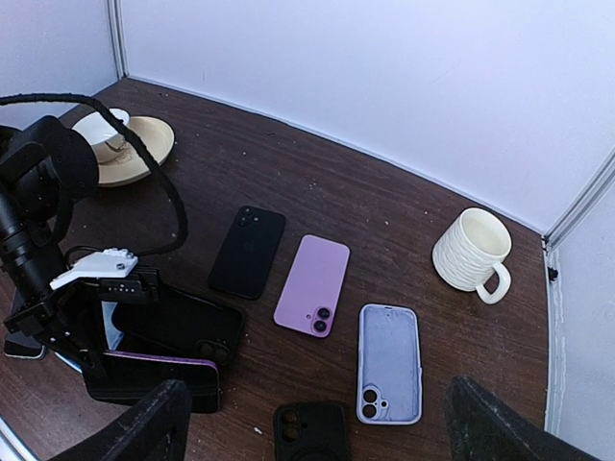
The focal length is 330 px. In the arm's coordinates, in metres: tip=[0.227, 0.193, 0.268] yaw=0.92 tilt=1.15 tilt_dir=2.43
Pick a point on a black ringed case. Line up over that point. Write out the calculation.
Black ringed case: at (309, 432)
Spot straight below the gripper: (283, 447)
Gap right in the picture ≈ 0.026 m
Gap up in the picture ≈ 0.017 m
Picture right, in the arm's axes = (cos(yaw), sin(yaw)) = (cos(0.92), sin(0.92)) = (0.606, 0.796)
Picture up, in the arm's axes = (-sin(yaw), cos(yaw)) = (-0.796, 0.606)
Move = gap right · picture right + gap up · picture up = 0.026 · (0.606, 0.796) + 0.017 · (-0.796, 0.606) = (0.002, 0.031) m
Goal = tip + move = (0.227, 0.193) + (0.002, 0.031) = (0.229, 0.224) m
Length of the move = √(0.002² + 0.031²) = 0.031 m
Lined up already (within 0.02 m)? 0.031 ≥ 0.02, so no
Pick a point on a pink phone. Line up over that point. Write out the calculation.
Pink phone: at (312, 285)
Spot straight below the gripper: (283, 447)
Gap right in the picture ≈ 0.030 m
Gap up in the picture ≈ 0.200 m
Picture right, in the arm's axes = (cos(yaw), sin(yaw)) = (cos(0.92), sin(0.92)) = (0.606, 0.796)
Picture up, in the arm's axes = (-sin(yaw), cos(yaw)) = (-0.796, 0.606)
Move = gap right · picture right + gap up · picture up = 0.030 · (0.606, 0.796) + 0.200 · (-0.796, 0.606) = (-0.141, 0.145) m
Goal = tip + move = (0.227, 0.193) + (-0.141, 0.145) = (0.086, 0.338) m
Length of the move = √((-0.141)² + 0.145²) = 0.202 m
Lined up already (within 0.02 m)? 0.202 ≥ 0.02, so no
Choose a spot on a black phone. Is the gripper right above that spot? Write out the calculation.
Black phone: at (248, 252)
Spot straight below the gripper: (283, 447)
Gap right in the picture ≈ -0.057 m
Gap up in the picture ≈ 0.245 m
Picture right, in the arm's axes = (cos(yaw), sin(yaw)) = (cos(0.92), sin(0.92)) = (0.606, 0.796)
Picture up, in the arm's axes = (-sin(yaw), cos(yaw)) = (-0.796, 0.606)
Move = gap right · picture right + gap up · picture up = -0.057 · (0.606, 0.796) + 0.245 · (-0.796, 0.606) = (-0.230, 0.103) m
Goal = tip + move = (0.227, 0.193) + (-0.230, 0.103) = (-0.003, 0.296) m
Length of the move = √((-0.230)² + 0.103²) = 0.252 m
Lined up (within 0.02 m)? 0.252 ≥ 0.02, so no
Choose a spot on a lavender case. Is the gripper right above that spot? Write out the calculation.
Lavender case: at (389, 363)
Spot straight below the gripper: (283, 447)
Gap right in the picture ≈ 0.122 m
Gap up in the picture ≈ 0.098 m
Picture right, in the arm's axes = (cos(yaw), sin(yaw)) = (cos(0.92), sin(0.92)) = (0.606, 0.796)
Picture up, in the arm's axes = (-sin(yaw), cos(yaw)) = (-0.796, 0.606)
Move = gap right · picture right + gap up · picture up = 0.122 · (0.606, 0.796) + 0.098 · (-0.796, 0.606) = (-0.004, 0.157) m
Goal = tip + move = (0.227, 0.193) + (-0.004, 0.157) = (0.223, 0.350) m
Length of the move = √((-0.004)² + 0.157²) = 0.157 m
Lined up (within 0.02 m)? 0.157 ≥ 0.02, so no
